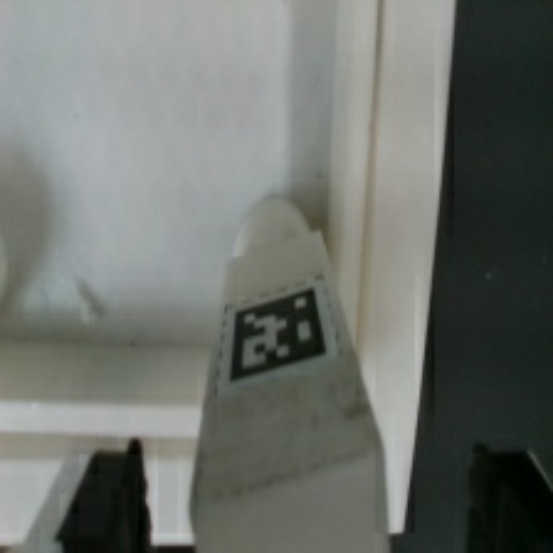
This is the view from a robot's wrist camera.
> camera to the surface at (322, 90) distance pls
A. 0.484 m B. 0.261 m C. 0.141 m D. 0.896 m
C
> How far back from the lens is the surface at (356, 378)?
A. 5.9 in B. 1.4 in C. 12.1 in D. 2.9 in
D
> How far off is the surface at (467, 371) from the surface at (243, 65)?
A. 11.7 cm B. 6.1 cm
A
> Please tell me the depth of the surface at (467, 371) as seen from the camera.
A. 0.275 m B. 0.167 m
B
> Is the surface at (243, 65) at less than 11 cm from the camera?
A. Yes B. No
B
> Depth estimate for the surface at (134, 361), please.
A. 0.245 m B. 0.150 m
B
